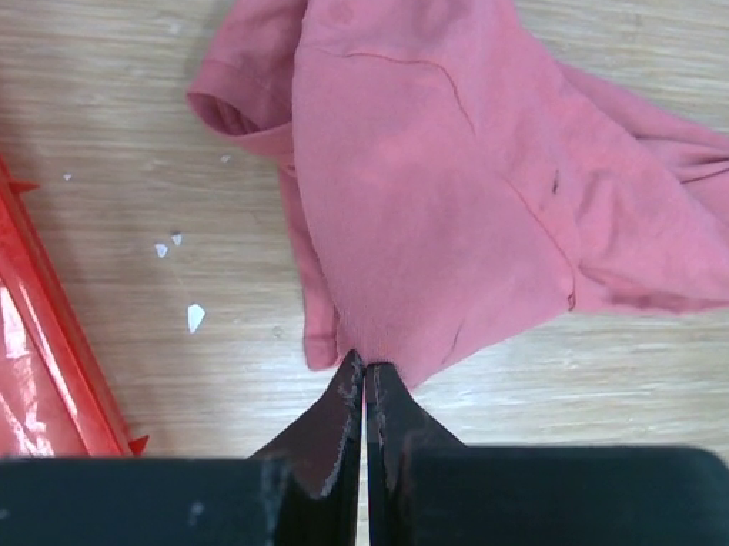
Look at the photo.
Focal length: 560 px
Of the two, pixel 692,431 and pixel 271,50, which one is farther back?
A. pixel 692,431
B. pixel 271,50
A. pixel 692,431
Which has the larger depth value, pixel 711,304 or pixel 130,243?
A. pixel 130,243
B. pixel 711,304
B. pixel 711,304
how far away is pixel 220,297 from the camera in this shot
A. 0.321 metres
B. 0.481 metres
C. 0.214 metres
A. 0.321 metres
What is the depth value of pixel 121,365?
A. 0.148 metres
B. 0.313 metres
B. 0.313 metres
Please estimate how far pixel 711,304 lies from pixel 271,50.
A. 0.613 metres
B. 2.317 metres
C. 1.191 metres
D. 0.315 metres
D. 0.315 metres
